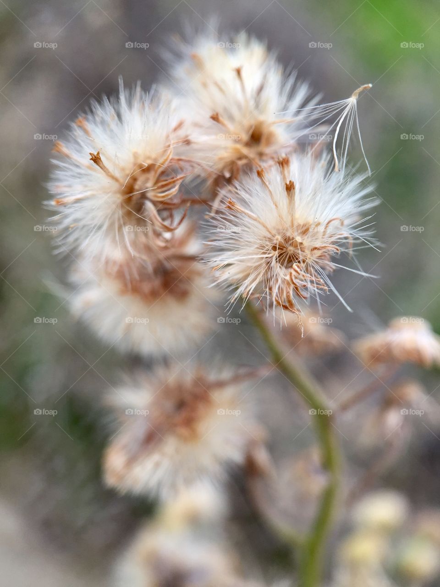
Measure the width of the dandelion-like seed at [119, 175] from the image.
1.2cm.

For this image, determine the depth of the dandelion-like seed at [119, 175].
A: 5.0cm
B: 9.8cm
A

